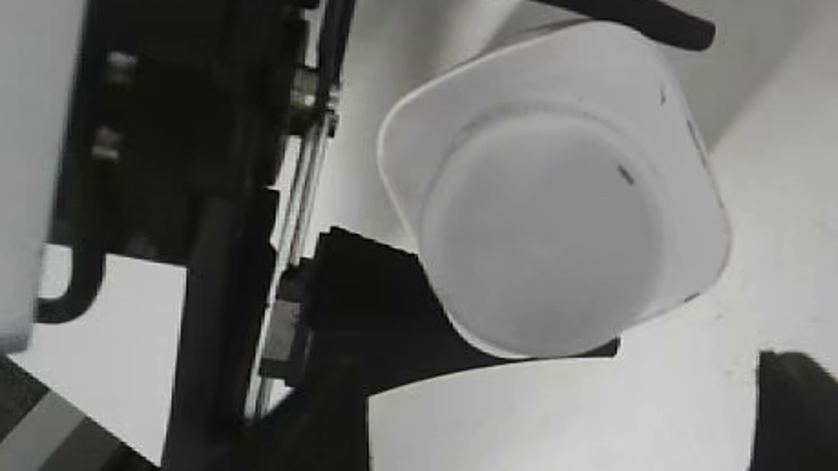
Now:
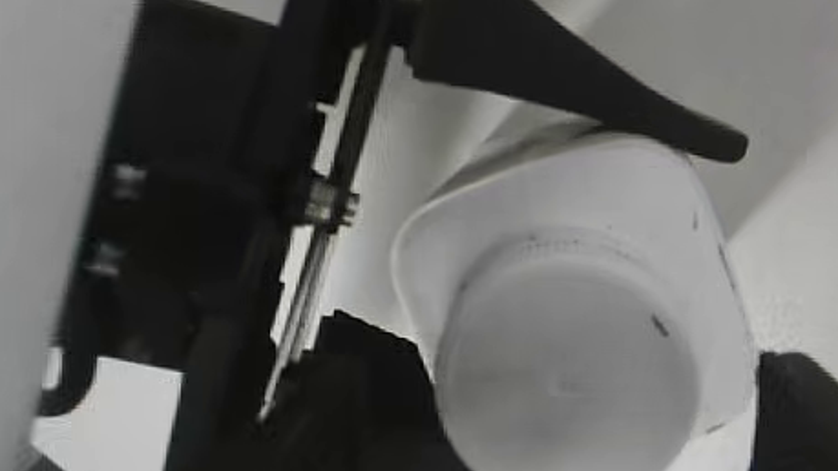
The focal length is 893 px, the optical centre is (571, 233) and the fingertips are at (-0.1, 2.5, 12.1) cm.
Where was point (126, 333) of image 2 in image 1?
[132, 226]
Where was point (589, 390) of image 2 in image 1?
[563, 238]
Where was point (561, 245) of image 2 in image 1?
[535, 111]
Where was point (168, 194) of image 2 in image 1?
[159, 79]
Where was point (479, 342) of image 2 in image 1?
[459, 199]
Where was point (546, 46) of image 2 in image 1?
out of view
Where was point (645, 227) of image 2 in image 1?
[616, 100]
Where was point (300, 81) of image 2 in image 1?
out of view
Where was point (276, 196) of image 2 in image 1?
[260, 87]
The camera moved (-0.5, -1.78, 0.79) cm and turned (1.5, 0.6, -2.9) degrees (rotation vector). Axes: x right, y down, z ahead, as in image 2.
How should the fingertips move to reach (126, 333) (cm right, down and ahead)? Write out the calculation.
In image 1: (132, 226)
Lens distortion: small
Corrected for the turn = (132, 226) rotated by (-1.5, -0.6, 2.9) degrees = (121, 227)
Parallax in y = 227 - 333 = -106 px
Pixels from centre = 227 - 233 = -6 px
Depth = (focal length × move down - pixels from centre × move ahead) / parallax = (893 × (-1.78) - (-6) × 0.79) / (-106) = (-1589.54 - (-4.74)) / (-106) = -1584.8 / (-106) = 15.0 cm
Right of the camera = (x - centre x) × depth / focal length = (126 - 571) × 15.0 / 893 = -7.5 cm
Down from the camera = (y - centre y) × depth / focal length = (333 - 233) × 15.0 / 893 = 1.7 cm
From the fingertips = (right, down, depth) - fingertips = (-7.5, 1.7, 15.0) - (-0.1, 2.5, 12.1) = (-7.4, -0.8, 2.9) cm
Between the fingers? no
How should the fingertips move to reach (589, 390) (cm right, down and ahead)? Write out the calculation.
In image 1: (563, 238)
Lens distortion: small
Corrected for the turn = (563, 238) rotated by (-1.5, -0.6, 2.9) degrees = (553, 261)
Parallax in y = 261 - 390 = -129 px
Pixels from centre = 261 - 233 = 28 px
Depth = (focal length × move down - pixels from centre × move ahead) / parallax = (893 × (-1.78) - 28 × 0.79) / (-129) = (-1589.54 - 22.12) / (-129) = -1611.66 / (-129) = 12.5 cm
Right of the camera = (x - centre x) × depth / focal length = (589 - 571) × 12.5 / 893 = 0.3 cm
Down from the camera = (y - centre y) × depth / focal length = (390 - 233) × 12.5 / 893 = 2.2 cm
From the fingertips = (right, down, depth) - fingertips = (0.3, 2.2, 12.5) - (-0.1, 2.5, 12.1) = (0.4, -0.3, 0.4) cm
Between the fingers? yes
